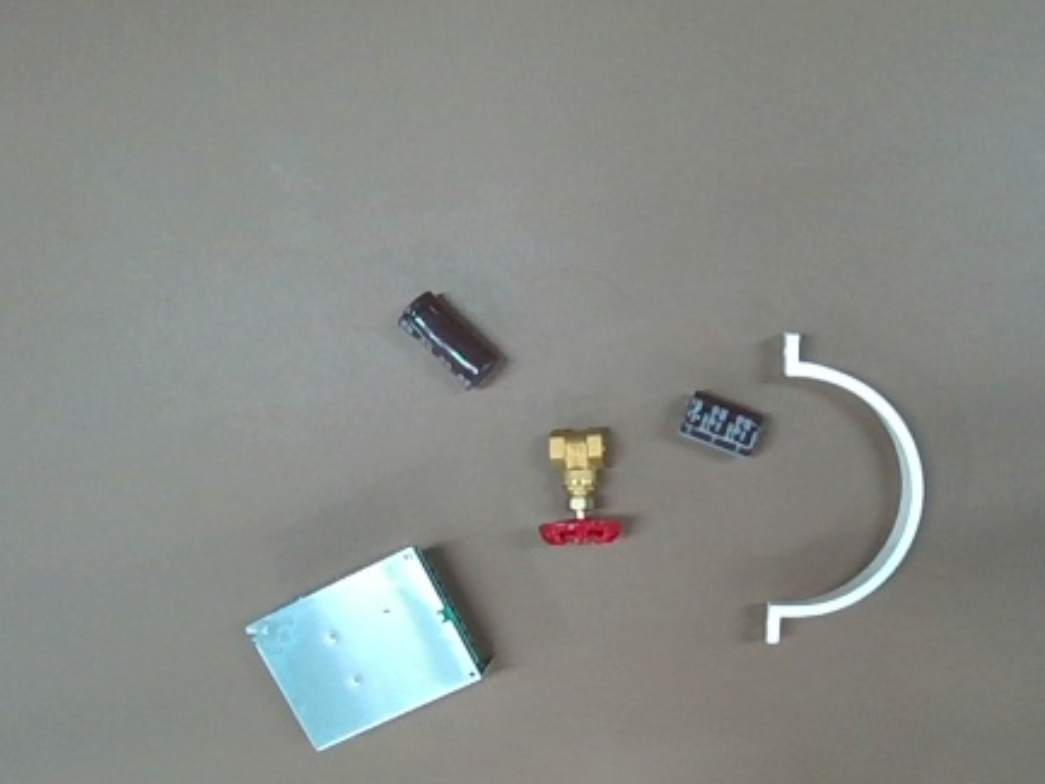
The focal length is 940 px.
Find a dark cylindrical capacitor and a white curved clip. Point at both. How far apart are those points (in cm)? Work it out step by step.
Dark cylindrical capacitor: pixel (430, 319), depth ≈ 58.2 cm
White curved clip: pixel (795, 367), depth ≈ 57.4 cm
Gap in the image plane ≈ 22.7 cm
Depth gap = 58.2 − 57.4 = 0.8 cm
Distance = √(gap in the image plane² + depth gap²) = √(22.7² + 0.8²) = 22.7 cm
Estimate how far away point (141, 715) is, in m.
0.677
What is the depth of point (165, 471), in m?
0.640
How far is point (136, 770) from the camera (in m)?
0.687
